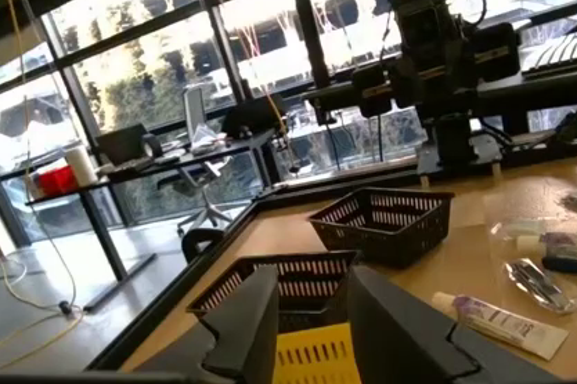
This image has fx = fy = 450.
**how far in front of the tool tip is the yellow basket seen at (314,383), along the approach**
About 18.3 centimetres.

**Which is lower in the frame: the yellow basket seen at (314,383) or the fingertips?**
The yellow basket seen at (314,383).

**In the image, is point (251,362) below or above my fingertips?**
Below.

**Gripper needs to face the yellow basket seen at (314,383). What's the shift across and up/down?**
Right 2.4 centimetres; down 19.2 centimetres.

